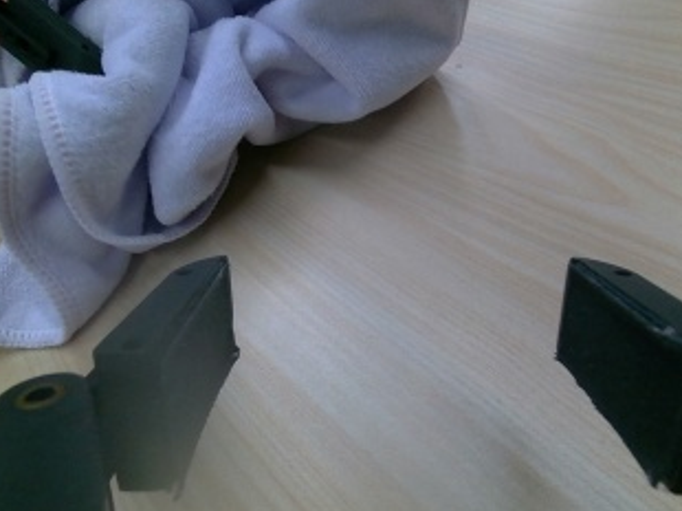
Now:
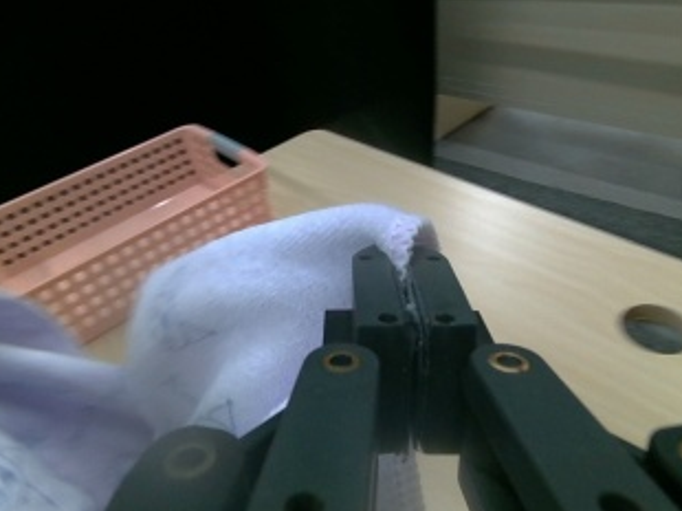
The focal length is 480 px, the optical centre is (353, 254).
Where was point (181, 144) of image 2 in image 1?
out of view
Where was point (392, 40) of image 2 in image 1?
out of view
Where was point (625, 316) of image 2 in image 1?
out of view
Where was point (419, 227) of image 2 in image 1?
moved
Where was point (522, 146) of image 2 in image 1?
out of view
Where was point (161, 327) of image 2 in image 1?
moved
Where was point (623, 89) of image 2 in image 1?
out of view
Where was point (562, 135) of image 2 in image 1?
out of view
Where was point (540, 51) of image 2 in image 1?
out of view
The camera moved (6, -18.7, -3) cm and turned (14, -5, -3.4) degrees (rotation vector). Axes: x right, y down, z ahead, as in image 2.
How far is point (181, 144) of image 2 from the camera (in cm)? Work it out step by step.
In image 1: out of view, so can't triangulate
Depth ≈ 63.7 cm
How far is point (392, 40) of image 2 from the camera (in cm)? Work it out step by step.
In image 1: out of view, so can't triangulate
Depth ≈ 127.1 cm
